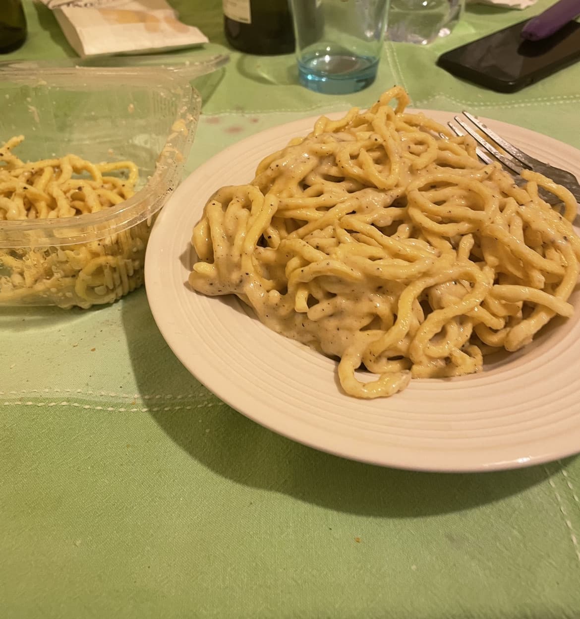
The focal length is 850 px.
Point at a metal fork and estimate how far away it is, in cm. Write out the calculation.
Pixel: (515, 158)
Endpoints: (448, 122), (579, 197)
Apparent span = √((579 - 448)² + (197 - 122)²) = 151 px
Real span ≈ 7.8 cm
Distance from the camera = focal length × real span / apparent span = 850 × 7.8 / 151 = 43.9 cm
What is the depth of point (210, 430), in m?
0.381
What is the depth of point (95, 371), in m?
0.407
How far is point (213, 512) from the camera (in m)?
0.352
